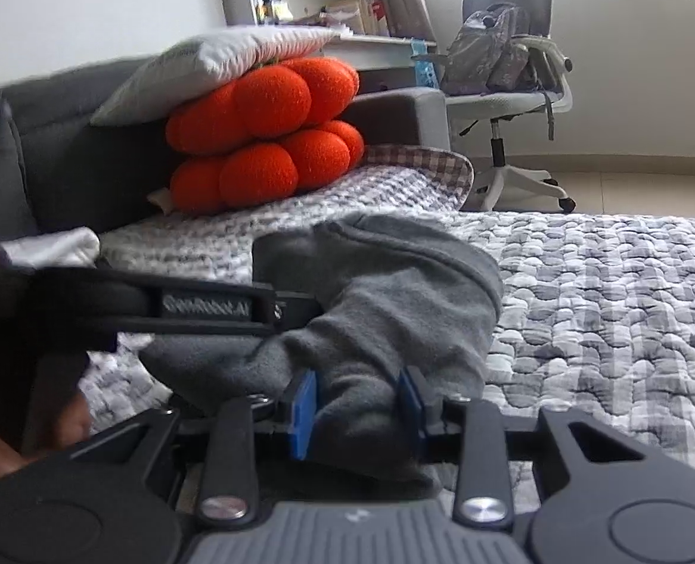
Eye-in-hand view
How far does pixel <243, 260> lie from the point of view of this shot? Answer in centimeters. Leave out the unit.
42.6
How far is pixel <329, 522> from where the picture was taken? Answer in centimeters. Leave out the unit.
5.6
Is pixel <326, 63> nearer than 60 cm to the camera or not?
No
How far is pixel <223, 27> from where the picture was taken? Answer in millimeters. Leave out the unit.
1369
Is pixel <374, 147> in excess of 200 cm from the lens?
No
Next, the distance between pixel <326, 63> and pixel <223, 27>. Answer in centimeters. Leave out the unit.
92.7
